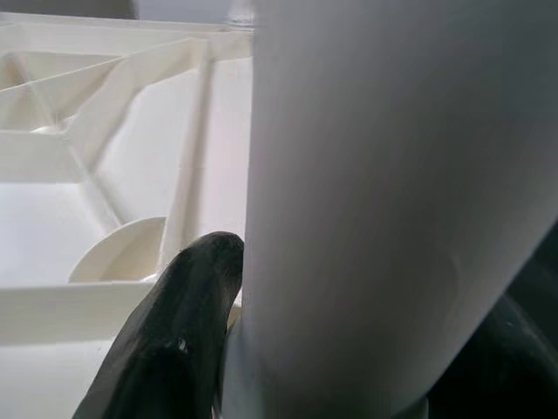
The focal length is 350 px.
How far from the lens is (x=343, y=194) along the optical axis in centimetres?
5.1

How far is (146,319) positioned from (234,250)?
20mm

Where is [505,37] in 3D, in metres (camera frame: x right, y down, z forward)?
(0.029, -0.022, 0.045)

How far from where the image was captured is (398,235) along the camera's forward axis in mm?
49

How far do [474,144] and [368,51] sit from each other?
0.83 inches

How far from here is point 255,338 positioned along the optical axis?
0.06 m

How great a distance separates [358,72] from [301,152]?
0.62 inches

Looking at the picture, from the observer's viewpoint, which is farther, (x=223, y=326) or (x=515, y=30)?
(x=223, y=326)

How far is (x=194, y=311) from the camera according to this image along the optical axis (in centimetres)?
6.3

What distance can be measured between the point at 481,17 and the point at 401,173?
0.02 meters

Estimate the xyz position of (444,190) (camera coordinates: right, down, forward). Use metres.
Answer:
(0.023, -0.002, 0.050)

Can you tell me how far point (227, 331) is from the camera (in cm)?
7.2

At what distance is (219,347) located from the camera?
0.07 metres

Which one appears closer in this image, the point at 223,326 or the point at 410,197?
the point at 410,197

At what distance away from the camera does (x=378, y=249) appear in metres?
0.05

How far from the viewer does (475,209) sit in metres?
0.05

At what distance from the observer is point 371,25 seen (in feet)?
0.17

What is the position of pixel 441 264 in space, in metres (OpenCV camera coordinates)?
(0.023, 0.008, 0.050)
